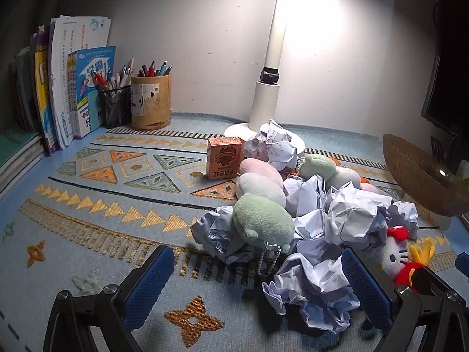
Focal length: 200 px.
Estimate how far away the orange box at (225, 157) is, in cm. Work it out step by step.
Real size ≈ 5.9 cm
Endpoints: (225, 136), (225, 179)
Size in the image = 179 - 136 = 43 px
Distance from the camera = focal length × real size / size in the image = 200 × 5.9 / 43 = 27.4 cm
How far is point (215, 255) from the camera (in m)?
0.15
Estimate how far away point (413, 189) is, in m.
0.27
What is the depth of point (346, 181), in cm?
22.0
